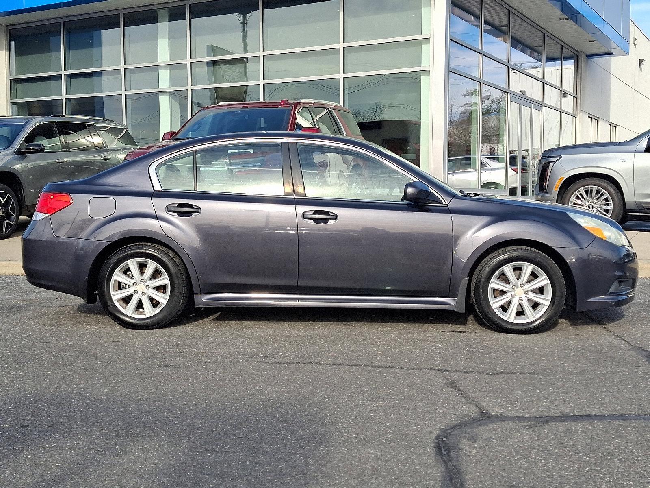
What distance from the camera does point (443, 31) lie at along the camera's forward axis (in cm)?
1362

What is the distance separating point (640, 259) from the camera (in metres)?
8.38

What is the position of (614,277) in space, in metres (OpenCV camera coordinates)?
(2.17, 0.25, 5.29)

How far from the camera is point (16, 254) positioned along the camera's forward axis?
357 inches

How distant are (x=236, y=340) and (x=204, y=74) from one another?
11950mm

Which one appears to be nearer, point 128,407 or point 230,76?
point 128,407

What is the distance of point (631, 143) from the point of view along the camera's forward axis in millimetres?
11211

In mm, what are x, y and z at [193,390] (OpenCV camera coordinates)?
(-747, 830, 4008)

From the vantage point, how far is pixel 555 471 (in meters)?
2.91

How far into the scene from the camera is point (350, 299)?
534cm

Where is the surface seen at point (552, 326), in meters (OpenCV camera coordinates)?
(1.75, 0.63, 5.43)

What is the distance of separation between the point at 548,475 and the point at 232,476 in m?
1.29

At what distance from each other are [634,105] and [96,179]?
32.2m

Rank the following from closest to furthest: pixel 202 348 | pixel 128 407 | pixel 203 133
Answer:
pixel 128 407
pixel 202 348
pixel 203 133

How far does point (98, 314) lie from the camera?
611cm

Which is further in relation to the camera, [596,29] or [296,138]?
[596,29]

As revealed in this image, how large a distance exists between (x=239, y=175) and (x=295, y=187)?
1.53 feet

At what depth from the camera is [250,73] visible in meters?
15.6

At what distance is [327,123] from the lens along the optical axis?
1000 centimetres

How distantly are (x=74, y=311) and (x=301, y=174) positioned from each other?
2.45 m

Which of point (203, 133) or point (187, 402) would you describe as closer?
point (187, 402)

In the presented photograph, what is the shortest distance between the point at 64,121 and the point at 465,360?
368 inches

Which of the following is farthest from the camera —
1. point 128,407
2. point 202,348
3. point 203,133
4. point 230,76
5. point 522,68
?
point 522,68
